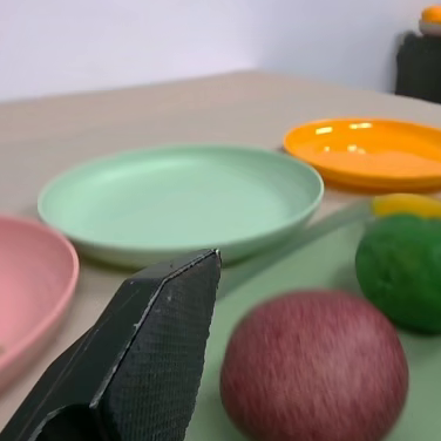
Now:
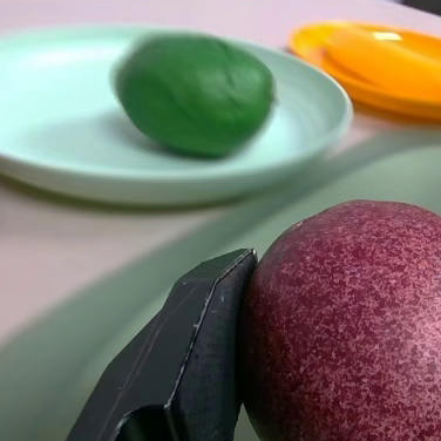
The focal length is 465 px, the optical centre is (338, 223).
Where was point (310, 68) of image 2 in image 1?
[294, 162]
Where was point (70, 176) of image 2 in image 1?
[134, 252]
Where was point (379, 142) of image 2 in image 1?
[350, 210]
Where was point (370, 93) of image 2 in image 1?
[343, 174]
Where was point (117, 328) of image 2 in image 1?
hidden
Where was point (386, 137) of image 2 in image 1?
[356, 206]
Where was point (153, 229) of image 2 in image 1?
hidden
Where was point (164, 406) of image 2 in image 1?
on the gripper
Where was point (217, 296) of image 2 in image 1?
on the gripper
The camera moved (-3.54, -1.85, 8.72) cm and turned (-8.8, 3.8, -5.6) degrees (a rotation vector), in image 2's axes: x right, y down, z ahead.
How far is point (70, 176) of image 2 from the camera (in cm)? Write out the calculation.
Same point in image 1: (134, 252)
Lens distortion: small
Corrected for the turn = (134, 252) rotated by (8.8, -3.8, 5.6) degrees = (96, 158)
Shift in x = 96 - 70 = 26 px
Pixels from centre = 96 - 338 = -242 px
Depth = (focal length * move right - pixels from centre * move ahead) / shift = (465 * (-3.54) - (-242) * 8.72) / 26 = (-1646.1 - (-2110.24)) / 26 = 464.14 / 26 = 17.9 cm
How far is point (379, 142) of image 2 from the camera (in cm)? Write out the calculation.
Same point in image 1: (350, 210)
Lens distortion: small
Corrected for the turn = (350, 210) rotated by (8.8, -3.8, 5.6) degrees = (324, 137)
Shift in x = 324 - 379 = -55 px
Pixels from centre = 324 - 338 = -14 px
Depth = (focal length * move right - pixels from centre * move ahead) / shift = (465 * (-3.54) - (-14) * 8.72) / (-55) = (-1646.1 - (-122.08)) / (-55) = -1524.02 / (-55) = 27.7 cm
